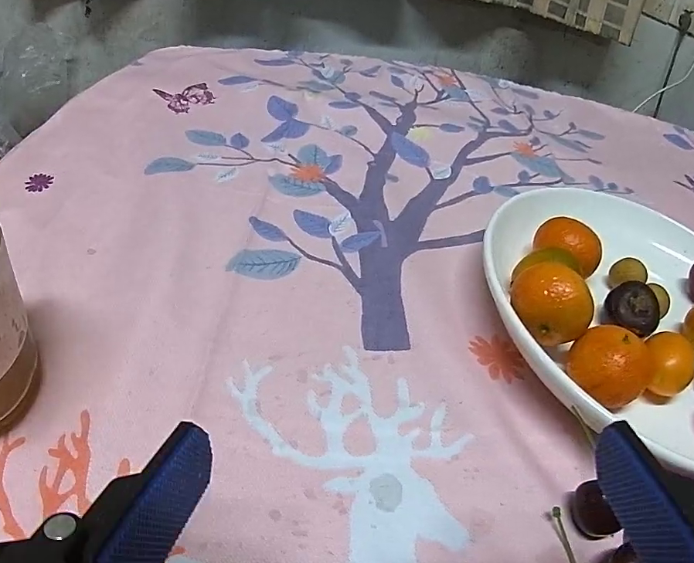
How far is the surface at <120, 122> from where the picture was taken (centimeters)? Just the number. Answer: 39.5
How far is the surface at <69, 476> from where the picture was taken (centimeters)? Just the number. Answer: 16.1
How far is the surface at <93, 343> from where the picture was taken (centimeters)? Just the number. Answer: 21.5
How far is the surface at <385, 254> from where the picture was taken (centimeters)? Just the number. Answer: 29.3
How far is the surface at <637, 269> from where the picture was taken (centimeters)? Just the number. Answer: 27.3
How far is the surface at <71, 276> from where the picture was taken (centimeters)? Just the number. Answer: 24.6
